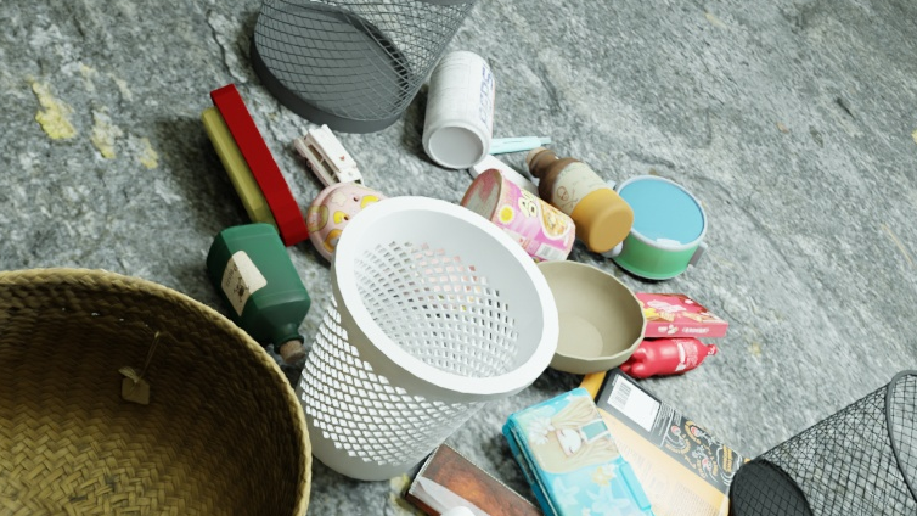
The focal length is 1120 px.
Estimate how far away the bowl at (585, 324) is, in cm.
119.1
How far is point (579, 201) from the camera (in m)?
1.26
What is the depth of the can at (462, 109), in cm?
130.6
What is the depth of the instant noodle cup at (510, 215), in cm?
123.1
